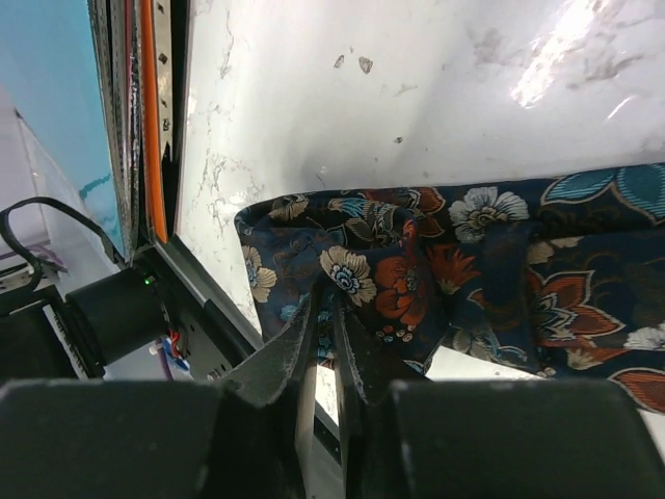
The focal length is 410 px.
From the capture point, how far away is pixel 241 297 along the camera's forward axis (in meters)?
0.26

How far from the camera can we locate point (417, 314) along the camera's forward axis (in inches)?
4.94

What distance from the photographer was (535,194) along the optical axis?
0.351 ft

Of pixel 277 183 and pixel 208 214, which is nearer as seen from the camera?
pixel 277 183

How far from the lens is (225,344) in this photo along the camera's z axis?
0.30 meters

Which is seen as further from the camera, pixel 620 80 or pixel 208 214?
pixel 208 214

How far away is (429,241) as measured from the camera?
134 millimetres

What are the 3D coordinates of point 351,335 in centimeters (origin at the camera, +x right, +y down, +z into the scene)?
(0.6, 2.2, 10.7)

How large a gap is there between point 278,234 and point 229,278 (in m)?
0.13

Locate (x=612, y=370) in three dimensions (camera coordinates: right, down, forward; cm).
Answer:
(7.7, 3.3, 11.0)

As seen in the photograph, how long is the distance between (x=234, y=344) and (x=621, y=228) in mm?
248

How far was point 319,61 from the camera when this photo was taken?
14.9 cm

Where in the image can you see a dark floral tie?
[478,260]

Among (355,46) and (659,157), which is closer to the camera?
(659,157)

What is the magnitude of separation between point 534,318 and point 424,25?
0.09 meters

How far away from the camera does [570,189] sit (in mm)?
102

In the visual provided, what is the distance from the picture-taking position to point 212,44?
0.18 m

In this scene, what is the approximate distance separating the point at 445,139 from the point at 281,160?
8.2 cm
